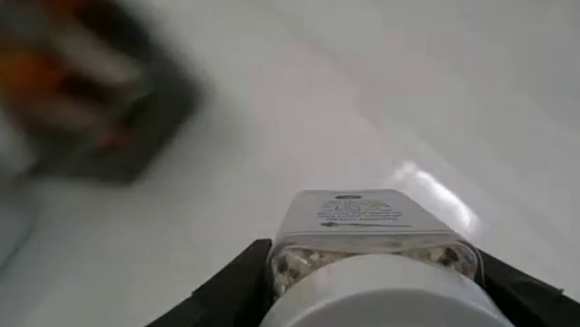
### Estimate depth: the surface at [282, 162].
Approximately 33.3 centimeters.

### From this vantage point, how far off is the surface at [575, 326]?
I'd estimate 5.9 centimeters.

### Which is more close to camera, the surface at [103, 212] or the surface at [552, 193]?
Pretty sure it's the surface at [552, 193].

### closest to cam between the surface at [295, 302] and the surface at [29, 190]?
The surface at [295, 302] is closer to the camera.

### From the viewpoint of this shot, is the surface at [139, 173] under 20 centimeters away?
nope

